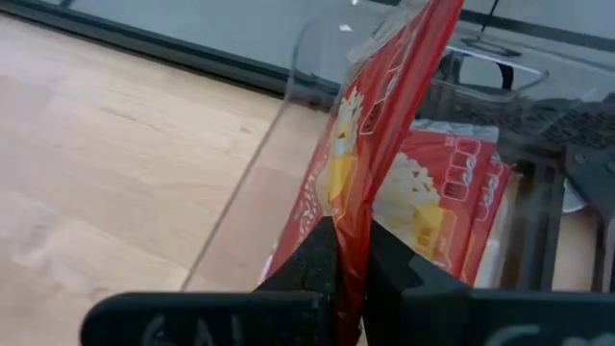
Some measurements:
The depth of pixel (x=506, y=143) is 22.0 cm.
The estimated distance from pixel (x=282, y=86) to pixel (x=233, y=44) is 7.4 cm.
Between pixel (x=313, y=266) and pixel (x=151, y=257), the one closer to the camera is pixel (x=313, y=266).
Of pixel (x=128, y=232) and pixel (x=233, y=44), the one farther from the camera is pixel (x=233, y=44).
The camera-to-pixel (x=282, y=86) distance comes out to 26.0 cm.
